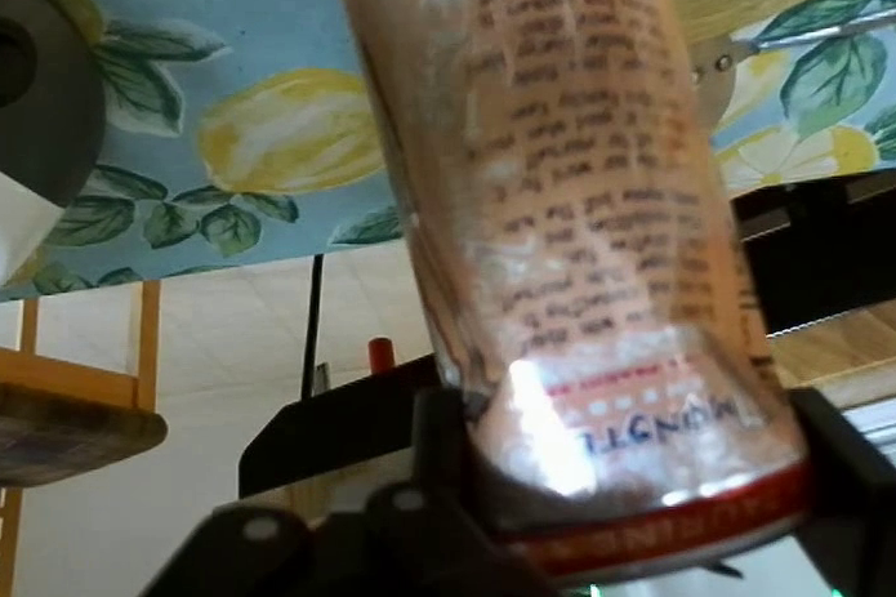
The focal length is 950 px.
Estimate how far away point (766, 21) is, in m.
0.309
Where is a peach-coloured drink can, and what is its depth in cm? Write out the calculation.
Pixel: (597, 328)
Edge pixels: (404, 231), (709, 151)
Size in the image = sqrt((709 - 404)^2 + (231 - 151)^2) = 315 px
Real size ≈ 5.0 cm
Distance = focal length * real size / size in the image = 950 * 5.0 / 315 = 15.1 cm
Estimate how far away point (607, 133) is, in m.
0.142
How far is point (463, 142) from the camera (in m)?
0.145
